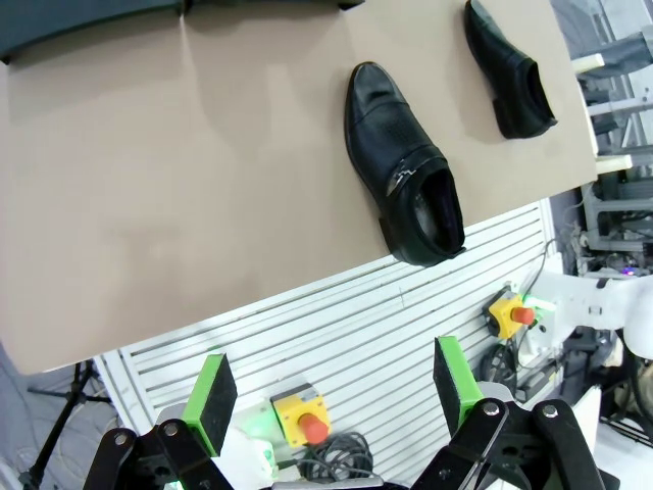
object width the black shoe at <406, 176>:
100 mm
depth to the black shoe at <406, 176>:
414 mm
